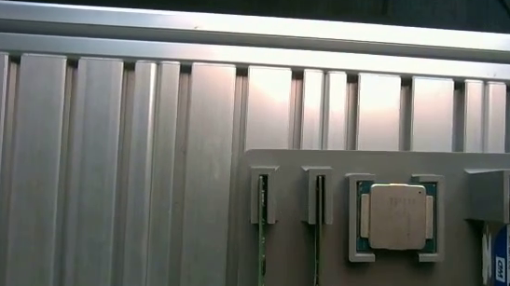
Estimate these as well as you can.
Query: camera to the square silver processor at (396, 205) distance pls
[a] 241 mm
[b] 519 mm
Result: [a]
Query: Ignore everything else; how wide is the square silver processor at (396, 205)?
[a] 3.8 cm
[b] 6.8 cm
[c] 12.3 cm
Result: [a]
